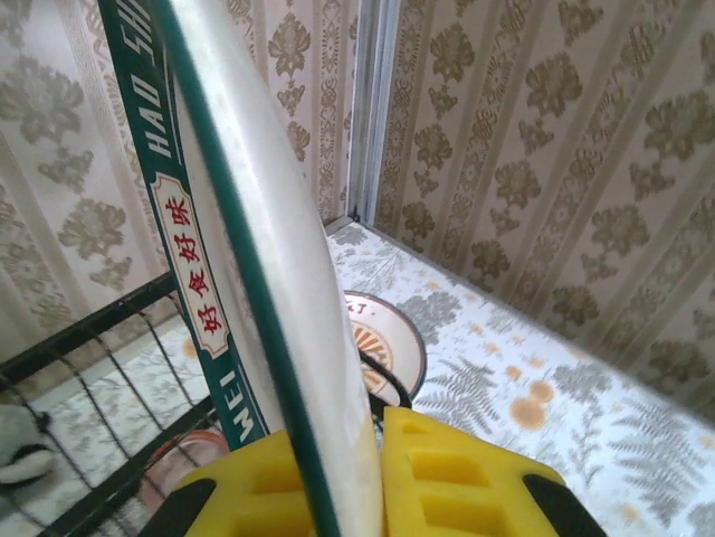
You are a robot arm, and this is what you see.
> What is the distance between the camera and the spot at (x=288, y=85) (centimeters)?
56.4 centimeters
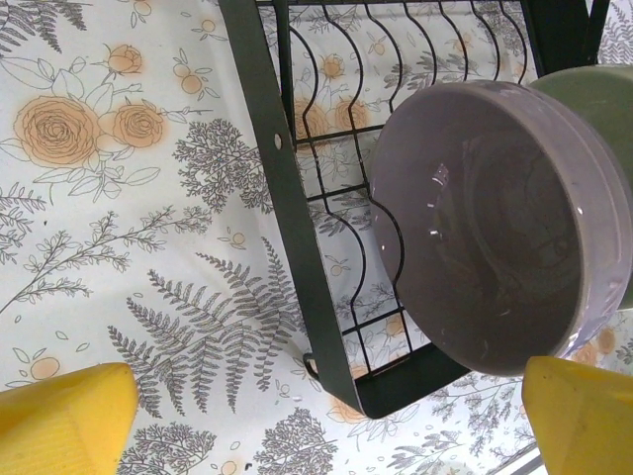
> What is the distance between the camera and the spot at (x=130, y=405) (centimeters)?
9.3 centimeters
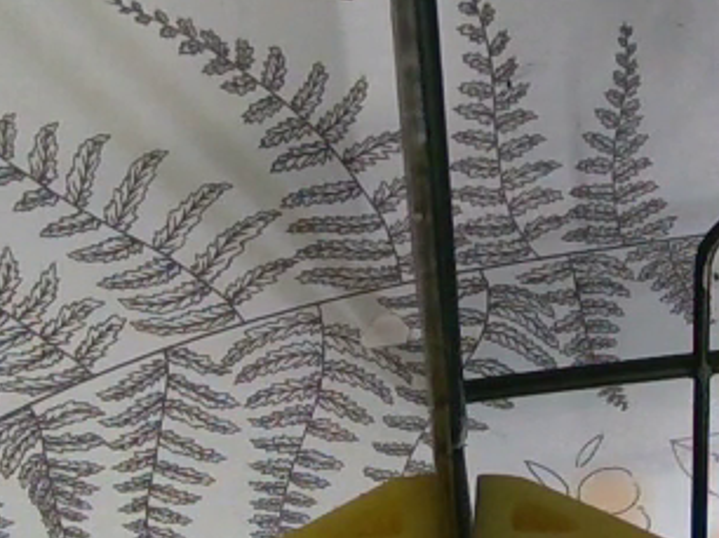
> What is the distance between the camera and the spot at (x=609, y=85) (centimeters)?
12.5 centimeters
